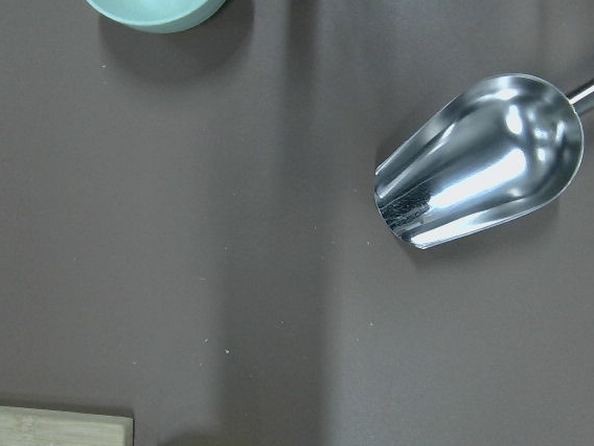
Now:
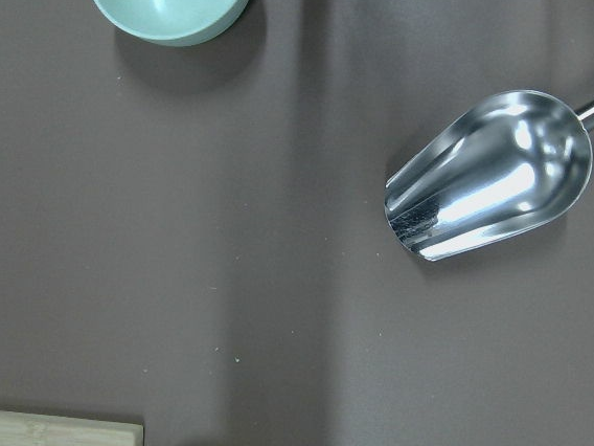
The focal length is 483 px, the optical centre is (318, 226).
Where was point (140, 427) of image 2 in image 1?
[130, 420]
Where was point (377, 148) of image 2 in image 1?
[366, 135]
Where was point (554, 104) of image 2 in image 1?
[545, 87]
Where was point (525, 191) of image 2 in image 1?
[516, 176]
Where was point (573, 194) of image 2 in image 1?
[564, 179]
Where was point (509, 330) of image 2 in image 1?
[501, 318]
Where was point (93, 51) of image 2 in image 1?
[77, 39]
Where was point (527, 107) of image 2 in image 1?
[518, 91]
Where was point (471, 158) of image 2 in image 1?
[462, 143]
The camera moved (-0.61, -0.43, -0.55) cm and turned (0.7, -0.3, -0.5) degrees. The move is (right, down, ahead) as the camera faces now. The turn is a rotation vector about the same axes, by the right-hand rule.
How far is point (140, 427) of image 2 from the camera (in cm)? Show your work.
In image 1: (130, 420)
Lens distortion: small
Without the rotation = (130, 420) rotated by (-0.7, 0.3, 0.5) degrees = (130, 425)
Disparity in x = 130 - 140 = -10 px
Pixels from centre = 130 - 318 = -188 px
Depth = (focal length * move right - pixels from centre * move ahead) / disparity = (483 * (-0.61) - (-188) * (-0.55)) / (-10) = (-294.63 - 103.4) / (-10) = -398.03 / (-10) = 39.8 cm
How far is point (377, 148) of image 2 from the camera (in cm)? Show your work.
In image 1: (366, 135)
Lens distortion: small
Without the rotation = (366, 135) rotated by (-0.7, 0.3, 0.5) degrees = (369, 141)
Disparity in x = 369 - 377 = -8 px, too small to triangulate
Depth by eye ~ 39.2 cm
